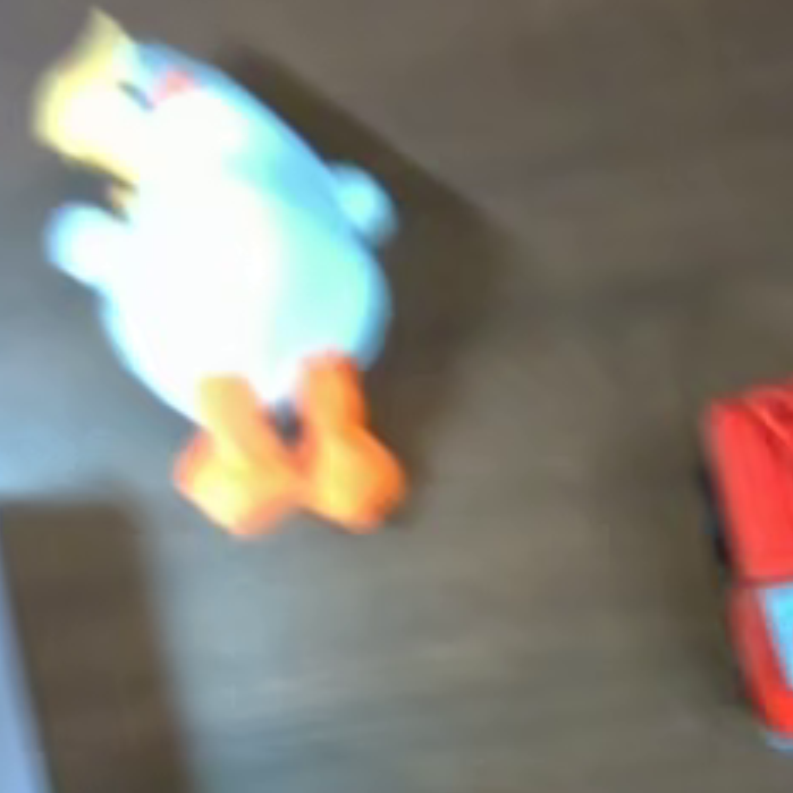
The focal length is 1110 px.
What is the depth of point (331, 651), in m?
0.358
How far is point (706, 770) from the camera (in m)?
0.333
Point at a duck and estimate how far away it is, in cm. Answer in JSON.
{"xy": [226, 260], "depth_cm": 30.3}
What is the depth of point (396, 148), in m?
0.366
